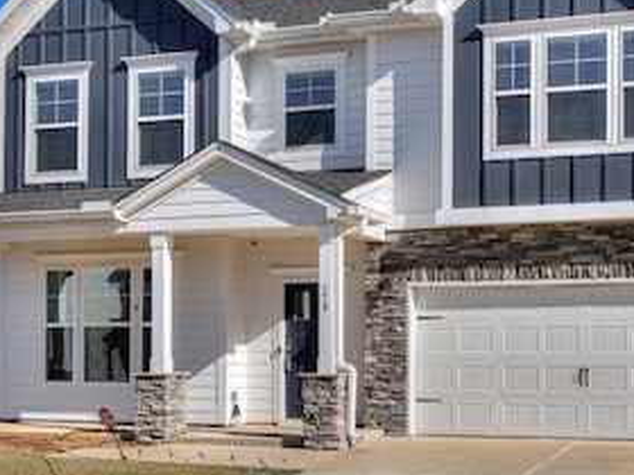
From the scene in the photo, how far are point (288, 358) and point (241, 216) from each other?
2875 millimetres

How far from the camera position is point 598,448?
1388 centimetres

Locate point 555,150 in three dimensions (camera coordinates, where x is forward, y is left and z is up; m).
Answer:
(14.93, -3.10, 1.13)

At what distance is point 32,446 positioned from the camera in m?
15.2

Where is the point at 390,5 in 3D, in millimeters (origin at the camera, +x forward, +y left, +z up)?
(16370, -1040, 3274)

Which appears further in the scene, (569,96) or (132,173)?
(132,173)

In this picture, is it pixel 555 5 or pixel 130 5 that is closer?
pixel 555 5

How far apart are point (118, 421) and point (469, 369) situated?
18.4 ft

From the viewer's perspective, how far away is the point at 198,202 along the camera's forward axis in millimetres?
15476

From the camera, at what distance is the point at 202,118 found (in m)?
17.1

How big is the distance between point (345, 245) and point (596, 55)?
4350 mm

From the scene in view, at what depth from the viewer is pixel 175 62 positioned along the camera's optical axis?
17.4 metres

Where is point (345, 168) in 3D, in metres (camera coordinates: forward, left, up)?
(16.52, -0.41, 0.98)

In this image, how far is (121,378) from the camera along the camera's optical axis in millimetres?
17870

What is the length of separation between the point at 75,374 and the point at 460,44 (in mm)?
7777

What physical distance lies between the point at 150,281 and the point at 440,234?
4722 millimetres

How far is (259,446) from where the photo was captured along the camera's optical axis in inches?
583

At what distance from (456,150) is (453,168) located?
0.24 meters

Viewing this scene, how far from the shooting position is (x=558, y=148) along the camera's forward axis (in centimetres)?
1493

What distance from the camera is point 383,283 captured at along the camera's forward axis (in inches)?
630

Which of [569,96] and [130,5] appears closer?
[569,96]
